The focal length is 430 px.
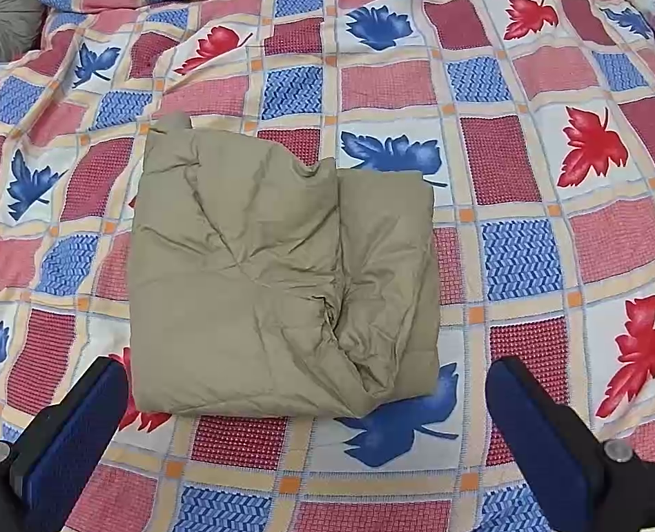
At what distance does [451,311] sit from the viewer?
462mm

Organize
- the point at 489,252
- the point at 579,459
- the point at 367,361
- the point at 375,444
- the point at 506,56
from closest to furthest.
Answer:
the point at 579,459, the point at 367,361, the point at 375,444, the point at 489,252, the point at 506,56

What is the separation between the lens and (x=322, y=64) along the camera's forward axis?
64.2 centimetres

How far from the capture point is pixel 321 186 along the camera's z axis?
395mm

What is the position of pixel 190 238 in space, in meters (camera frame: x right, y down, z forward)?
(-0.134, -0.026, 0.404)

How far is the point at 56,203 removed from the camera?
57.7 cm

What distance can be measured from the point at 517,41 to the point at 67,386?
0.88 metres

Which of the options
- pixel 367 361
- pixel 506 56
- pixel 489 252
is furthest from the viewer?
pixel 506 56

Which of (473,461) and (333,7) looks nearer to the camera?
(473,461)

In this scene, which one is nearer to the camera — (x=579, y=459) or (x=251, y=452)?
(x=579, y=459)

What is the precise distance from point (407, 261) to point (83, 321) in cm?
40.8

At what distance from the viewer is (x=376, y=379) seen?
0.33m

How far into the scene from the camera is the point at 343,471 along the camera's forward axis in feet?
1.29

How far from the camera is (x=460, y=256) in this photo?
1.599 ft

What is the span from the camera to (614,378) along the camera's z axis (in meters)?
0.39

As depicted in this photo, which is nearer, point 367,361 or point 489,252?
point 367,361

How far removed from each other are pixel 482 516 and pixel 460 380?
14.8cm

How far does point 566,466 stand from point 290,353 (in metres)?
0.28

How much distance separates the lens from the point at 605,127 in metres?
0.52

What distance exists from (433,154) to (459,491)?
0.42m

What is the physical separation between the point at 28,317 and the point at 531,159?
0.75 metres

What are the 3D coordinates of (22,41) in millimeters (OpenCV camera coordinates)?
(-776, -566, 767)

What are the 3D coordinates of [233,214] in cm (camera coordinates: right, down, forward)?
(-9.0, -4.9, 39.9)
